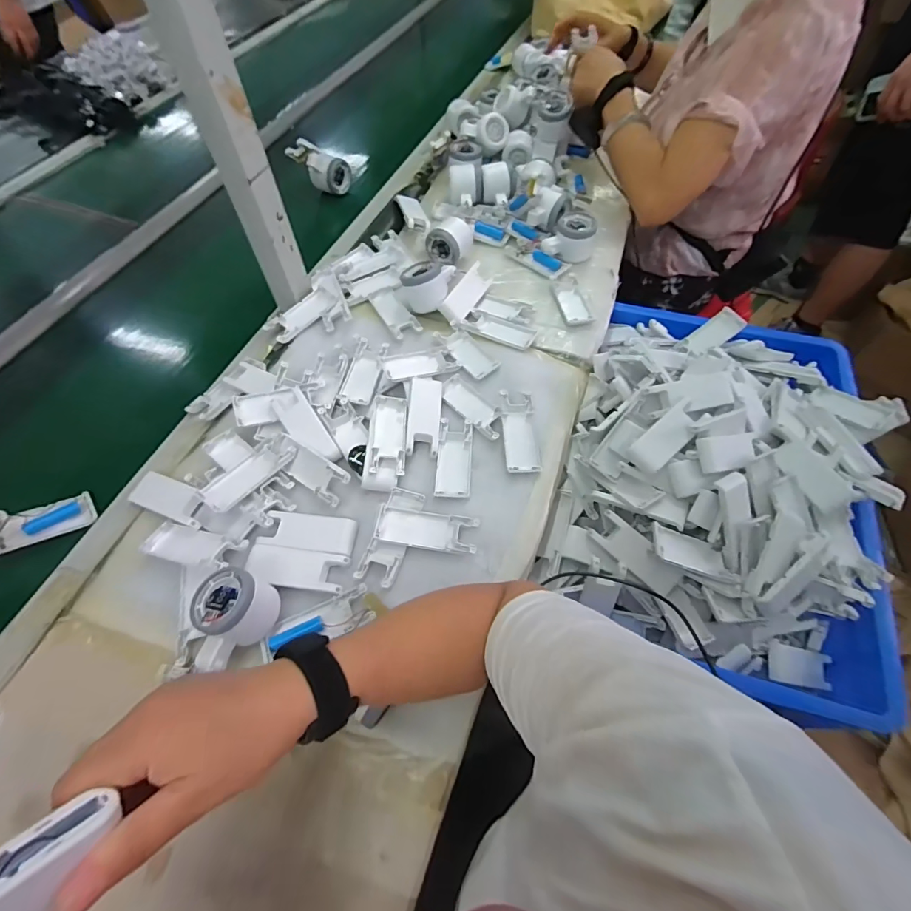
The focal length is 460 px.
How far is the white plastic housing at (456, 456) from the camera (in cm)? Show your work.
Edge pixels: (464, 422), (458, 498)
Real size ≈ 9.0 cm
Size in the image = sqrt((464 - 458)^2 + (498 - 422)^2) = 76 px
Depth = focal length * real size / size in the image = 460 * 9.0 / 76 = 54.5 cm
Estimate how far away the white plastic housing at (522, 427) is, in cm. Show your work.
Edge pixels: (511, 393), (521, 474)
Real size ≈ 9.6 cm
Size in the image = sqrt((521 - 511)^2 + (474 - 393)^2) = 82 px
Depth = focal length * real size / size in the image = 460 * 9.6 / 82 = 53.9 cm
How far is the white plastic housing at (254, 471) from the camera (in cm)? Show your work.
Edge pixels: (206, 506), (292, 443)
Real size ≈ 11.9 cm
Size in the image = sqrt((292 - 206)^2 + (506 - 443)^2) = 107 px
Depth = focal length * real size / size in the image = 460 * 11.9 / 107 = 51.2 cm
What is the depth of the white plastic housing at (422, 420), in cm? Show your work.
Edge pixels: (434, 379), (432, 455)
Real size ≈ 9.2 cm
Size in the image = sqrt((434 - 432)^2 + (455 - 379)^2) = 76 px
Depth = focal length * real size / size in the image = 460 * 9.2 / 76 = 55.7 cm
